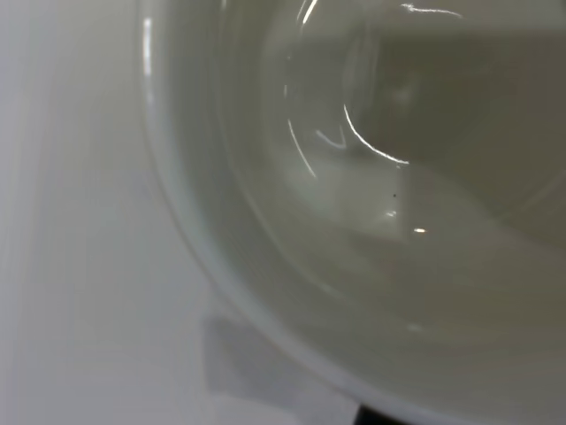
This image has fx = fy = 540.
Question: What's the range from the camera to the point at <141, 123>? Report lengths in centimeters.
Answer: The point at <141, 123> sits about 17.8 centimeters away.

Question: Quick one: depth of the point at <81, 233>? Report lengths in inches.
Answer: The depth is 7.4 inches.

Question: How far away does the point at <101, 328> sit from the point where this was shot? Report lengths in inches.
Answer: The point at <101, 328> sits about 7.7 inches away.

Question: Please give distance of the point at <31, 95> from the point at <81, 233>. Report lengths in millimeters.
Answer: Looks like 49 millimeters.

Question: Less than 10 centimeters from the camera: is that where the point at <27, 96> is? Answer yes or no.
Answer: no

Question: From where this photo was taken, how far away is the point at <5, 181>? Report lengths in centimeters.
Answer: 18.9 centimeters.

